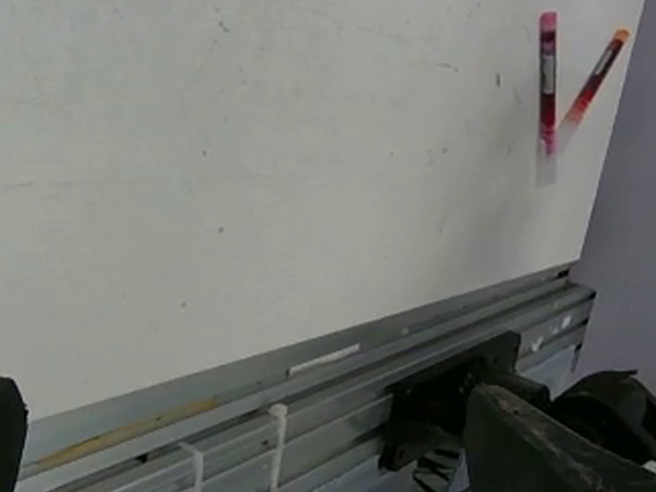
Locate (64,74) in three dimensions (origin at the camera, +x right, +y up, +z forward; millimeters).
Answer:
(-91, 59, 276)

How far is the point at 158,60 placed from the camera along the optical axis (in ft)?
1.015

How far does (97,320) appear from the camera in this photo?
315mm

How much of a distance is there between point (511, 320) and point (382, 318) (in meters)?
0.228

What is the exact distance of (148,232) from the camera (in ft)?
1.073

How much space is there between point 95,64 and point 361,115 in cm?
17.8

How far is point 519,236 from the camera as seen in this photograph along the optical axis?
668mm

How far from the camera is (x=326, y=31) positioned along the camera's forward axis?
390 millimetres

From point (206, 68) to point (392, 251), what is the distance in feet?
0.672

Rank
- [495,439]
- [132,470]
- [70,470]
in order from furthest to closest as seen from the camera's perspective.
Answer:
1. [132,470]
2. [70,470]
3. [495,439]

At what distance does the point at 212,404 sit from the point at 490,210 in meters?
0.290

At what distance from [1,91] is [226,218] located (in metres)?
0.129

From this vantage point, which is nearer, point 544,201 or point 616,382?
point 616,382

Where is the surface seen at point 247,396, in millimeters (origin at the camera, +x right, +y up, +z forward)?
(-43, -81, 424)

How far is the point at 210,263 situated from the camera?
1.191 ft

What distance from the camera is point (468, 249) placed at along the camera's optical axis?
23.19 inches

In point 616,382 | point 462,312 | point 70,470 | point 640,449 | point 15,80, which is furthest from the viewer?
point 462,312

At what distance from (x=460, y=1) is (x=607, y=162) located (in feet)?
1.347

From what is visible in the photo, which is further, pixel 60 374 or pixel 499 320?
pixel 499 320

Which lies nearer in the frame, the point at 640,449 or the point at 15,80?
the point at 15,80

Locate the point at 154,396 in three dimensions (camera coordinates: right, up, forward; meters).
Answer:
(-0.079, -0.069, 0.359)

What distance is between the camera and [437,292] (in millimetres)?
569

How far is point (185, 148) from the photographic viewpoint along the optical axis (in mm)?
332
